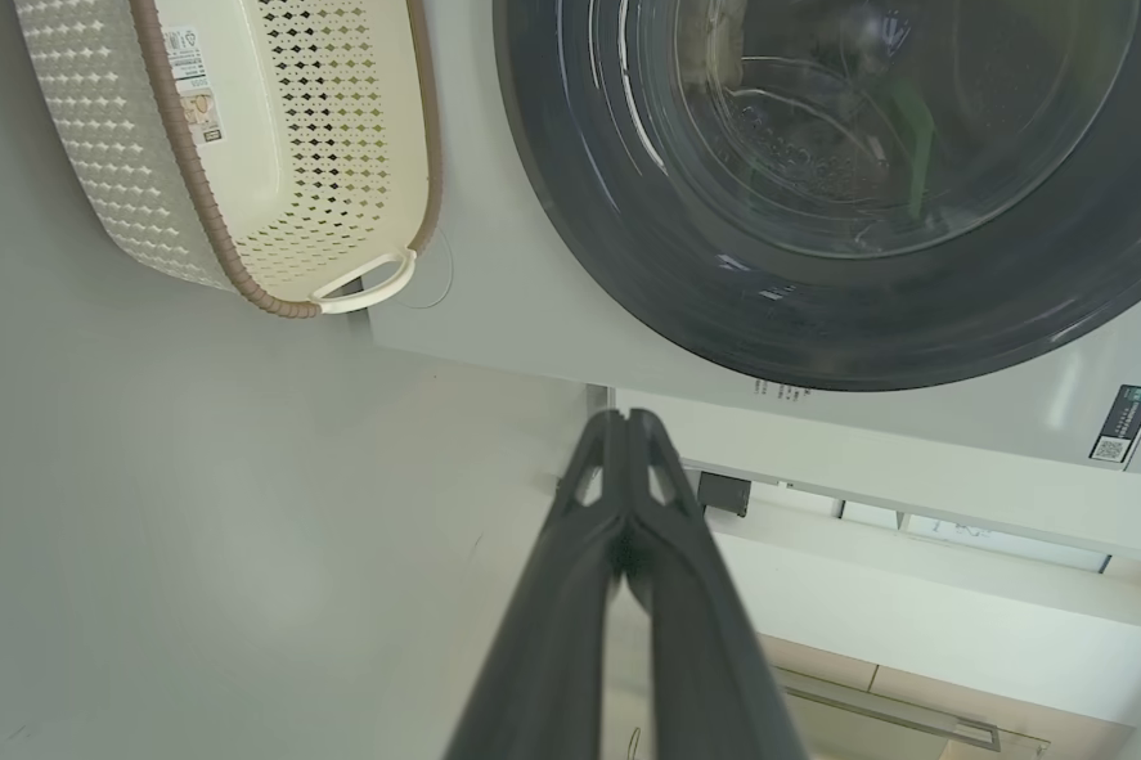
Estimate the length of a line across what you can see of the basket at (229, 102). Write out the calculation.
Actual span ≈ 25.2 cm
Edge pixels: (45, 102), (435, 102)
Span in pixels = 435 - 45 = 390 px
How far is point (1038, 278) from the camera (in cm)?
41.1
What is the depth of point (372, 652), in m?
0.76
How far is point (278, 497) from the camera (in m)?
0.59
